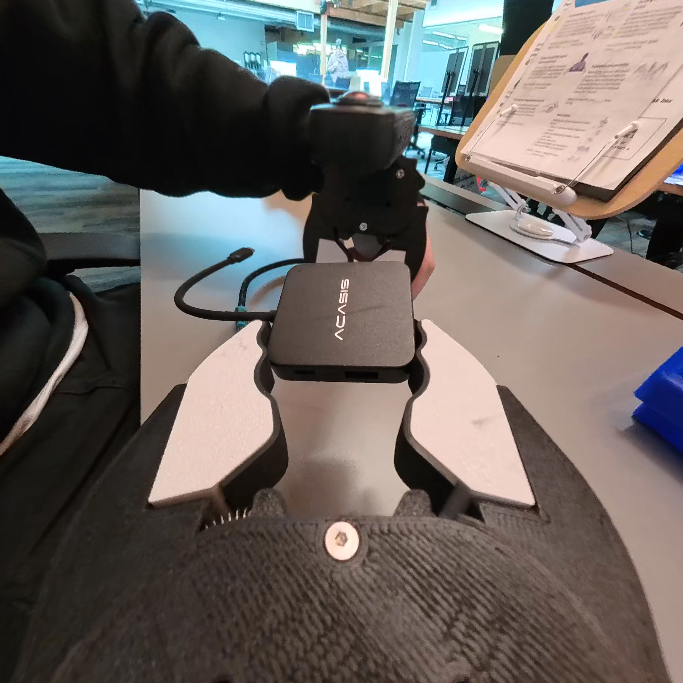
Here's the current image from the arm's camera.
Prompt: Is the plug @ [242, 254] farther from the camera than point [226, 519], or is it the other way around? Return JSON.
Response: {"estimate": "plug @ [242, 254]"}

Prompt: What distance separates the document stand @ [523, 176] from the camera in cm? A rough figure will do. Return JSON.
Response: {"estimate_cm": 42}

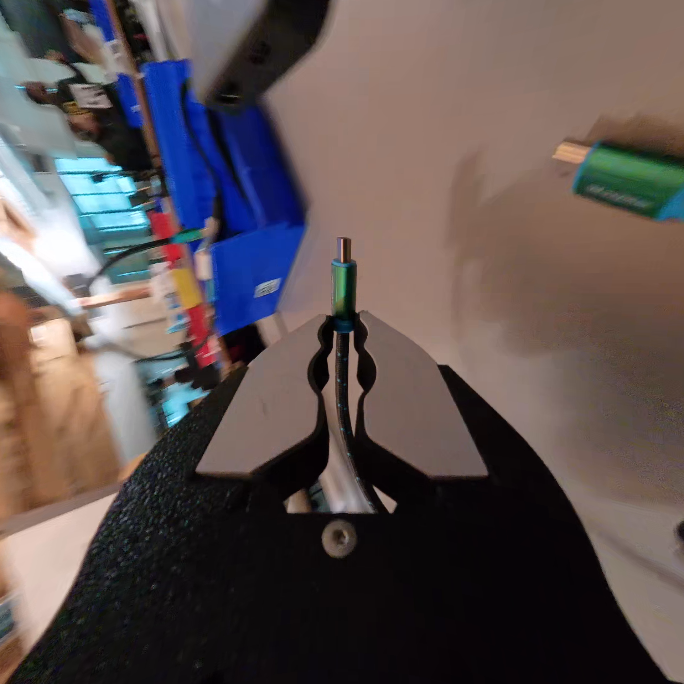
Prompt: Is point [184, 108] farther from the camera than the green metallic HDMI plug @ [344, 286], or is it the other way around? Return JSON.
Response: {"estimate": "point [184, 108]"}

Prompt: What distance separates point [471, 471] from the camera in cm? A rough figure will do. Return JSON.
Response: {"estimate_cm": 6}

